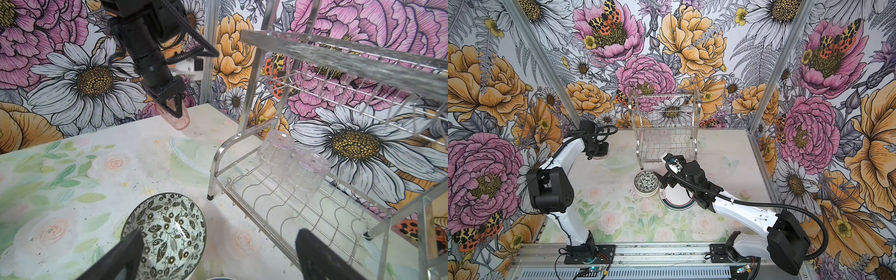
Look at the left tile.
1. whats the distance gripper tips -> the leaf-patterned bowl at column 167, row 229
In cm, please. Answer in JSON.
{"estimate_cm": 21.5}
2. how should u move the fingers to reach the dish rack at column 339, row 57 (side, height, depth)
In cm, please. Answer in JSON. Positive means right and up and forward.
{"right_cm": 10.1, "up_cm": 9.2, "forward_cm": 8.5}
3. Tell me how far the end effector's fingertips are from the translucent pink cup at column 179, row 121. In cm, please. Answer in JSON.
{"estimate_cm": 36.8}
